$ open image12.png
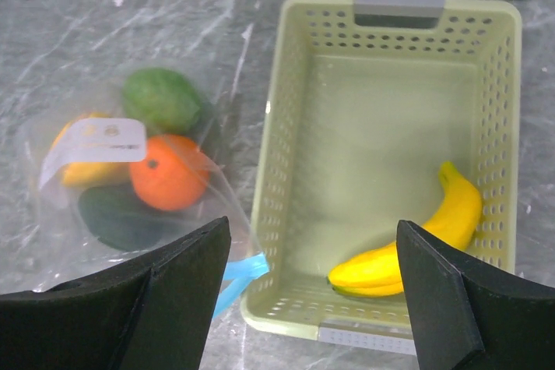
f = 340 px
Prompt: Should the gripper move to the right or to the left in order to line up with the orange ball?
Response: left

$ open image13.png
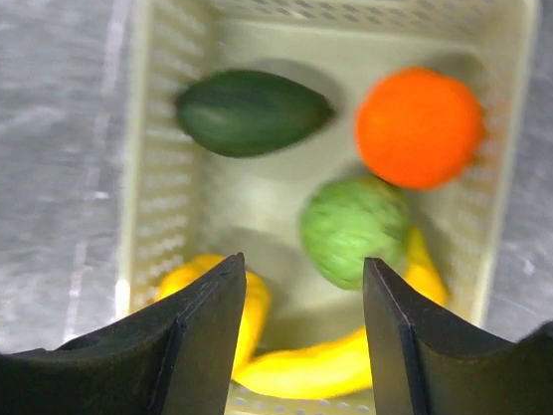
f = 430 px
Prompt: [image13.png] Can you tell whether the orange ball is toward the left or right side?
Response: right

